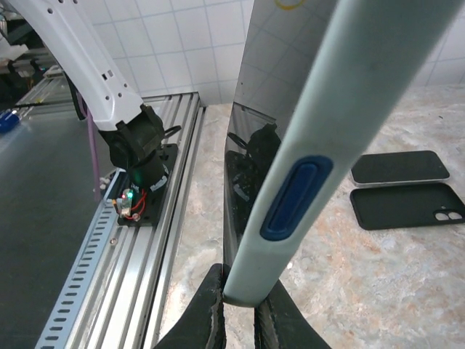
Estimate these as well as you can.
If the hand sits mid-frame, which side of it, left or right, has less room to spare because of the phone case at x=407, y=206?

Right

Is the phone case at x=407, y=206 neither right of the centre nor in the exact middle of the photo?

No

